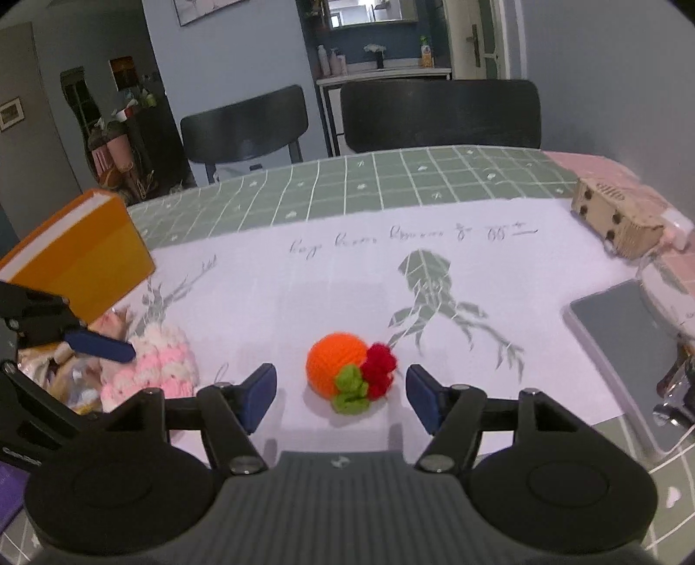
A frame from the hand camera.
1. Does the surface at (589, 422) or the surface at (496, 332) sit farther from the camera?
the surface at (496, 332)
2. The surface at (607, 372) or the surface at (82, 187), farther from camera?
the surface at (82, 187)
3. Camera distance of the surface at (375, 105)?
57 centimeters
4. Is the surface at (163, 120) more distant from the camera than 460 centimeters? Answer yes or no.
no
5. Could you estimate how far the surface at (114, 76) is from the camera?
208 centimeters
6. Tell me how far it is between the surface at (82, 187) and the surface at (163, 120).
111 centimeters
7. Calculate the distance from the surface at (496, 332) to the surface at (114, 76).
375 centimeters
